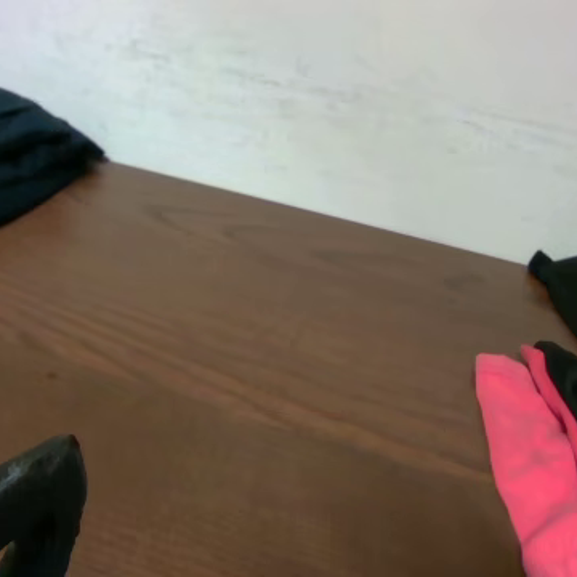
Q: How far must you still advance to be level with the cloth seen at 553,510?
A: 14.6 cm.
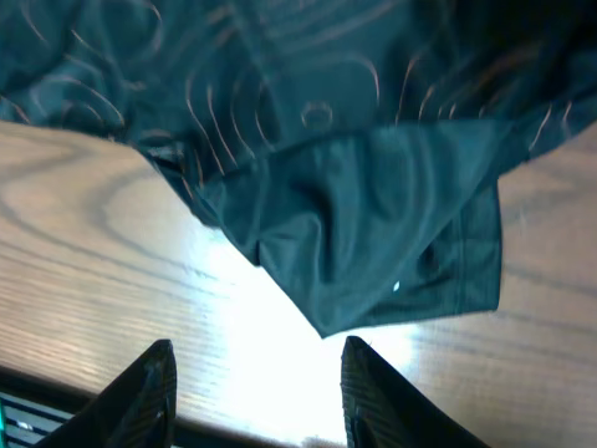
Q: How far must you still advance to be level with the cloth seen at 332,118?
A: 14.3 cm.
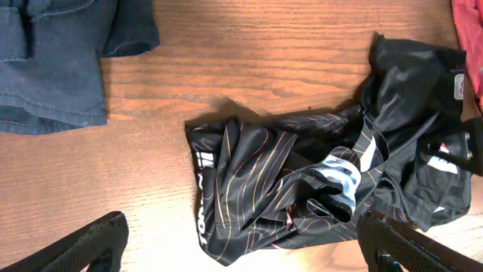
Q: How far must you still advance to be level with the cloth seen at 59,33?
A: 16.3 cm.
